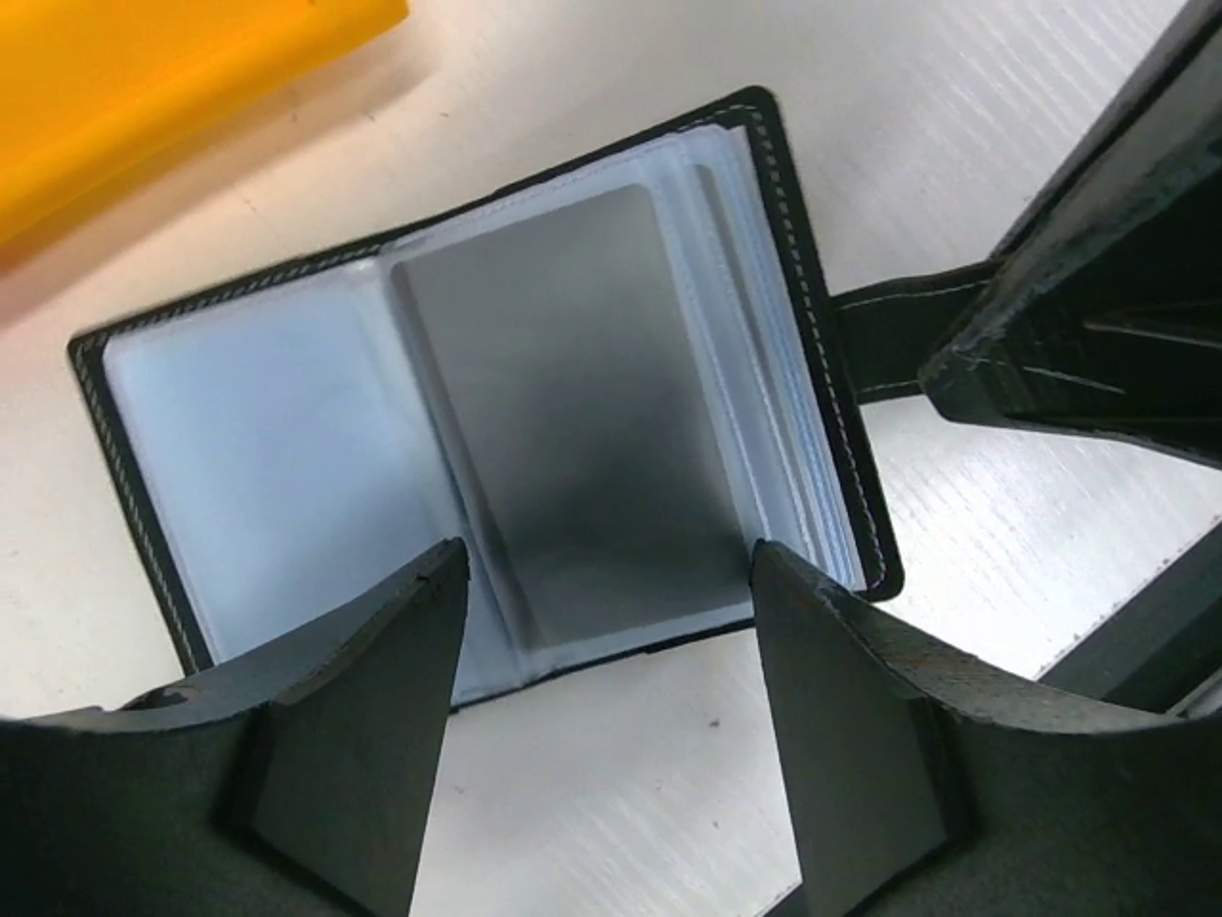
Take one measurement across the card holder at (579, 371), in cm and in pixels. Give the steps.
Physical span ≈ 14.9 cm
Opposite edges: (134, 538), (832, 338)
Span in the image = sqrt((832 - 134)^2 + (538 - 338)^2) = 726 px
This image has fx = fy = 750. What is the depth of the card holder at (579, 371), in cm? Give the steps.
Depth = focal length * physical span / span in the image = 750 * 14.9 / 726 = 15.4 cm
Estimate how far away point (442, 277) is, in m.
0.147
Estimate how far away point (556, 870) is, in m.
0.169
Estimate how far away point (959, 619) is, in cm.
16.5
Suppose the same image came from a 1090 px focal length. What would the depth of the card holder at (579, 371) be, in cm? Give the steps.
Depth = focal length * physical span / span in the image = 1090 * 14.9 / 726 = 22.4 cm
